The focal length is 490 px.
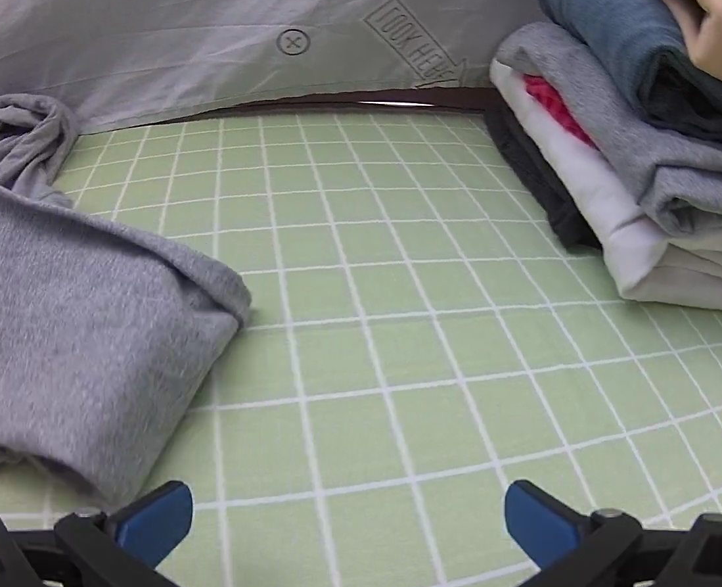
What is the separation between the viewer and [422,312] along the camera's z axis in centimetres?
26.6

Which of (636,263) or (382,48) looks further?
(382,48)

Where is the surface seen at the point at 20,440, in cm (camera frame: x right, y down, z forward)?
(-13.3, 5.2, 15.1)

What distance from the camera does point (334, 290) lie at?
0.900 feet

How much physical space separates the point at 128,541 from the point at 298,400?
0.439 ft

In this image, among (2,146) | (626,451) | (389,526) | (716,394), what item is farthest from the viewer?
(2,146)

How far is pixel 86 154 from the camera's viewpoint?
41.2 centimetres

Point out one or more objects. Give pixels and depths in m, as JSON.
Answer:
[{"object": "mat", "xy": [408, 335], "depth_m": 0.251}]

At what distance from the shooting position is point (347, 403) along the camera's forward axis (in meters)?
0.215

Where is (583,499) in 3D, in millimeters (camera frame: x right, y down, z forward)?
(98, 86, 184)

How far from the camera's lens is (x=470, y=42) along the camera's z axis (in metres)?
0.461

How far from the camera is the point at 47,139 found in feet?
1.204

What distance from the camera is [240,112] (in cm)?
48.9

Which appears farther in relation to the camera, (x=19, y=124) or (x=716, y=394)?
(x=19, y=124)

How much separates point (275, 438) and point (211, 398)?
1.46 inches

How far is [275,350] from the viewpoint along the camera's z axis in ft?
0.774

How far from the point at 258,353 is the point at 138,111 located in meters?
0.368

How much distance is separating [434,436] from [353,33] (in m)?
0.391
